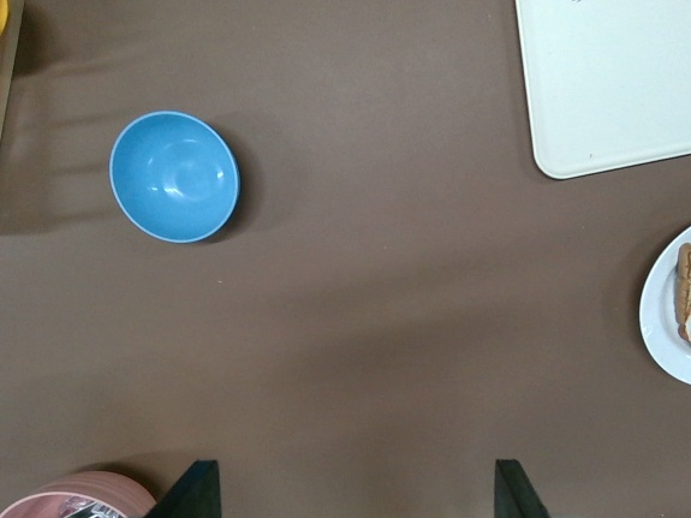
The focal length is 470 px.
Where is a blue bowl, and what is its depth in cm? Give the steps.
Pixel: (174, 179)
Edges: (130, 219), (216, 134)
Size in pixels = sqrt((216 - 130)^2 + (219 - 134)^2) = 121 px
Real size: about 13.1 cm
Distance from the camera = focal length * real size / size in pixels = 470 * 13.1 / 121 = 50.9 cm
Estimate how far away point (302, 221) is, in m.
0.55
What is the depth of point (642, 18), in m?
0.49
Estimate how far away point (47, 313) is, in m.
0.58
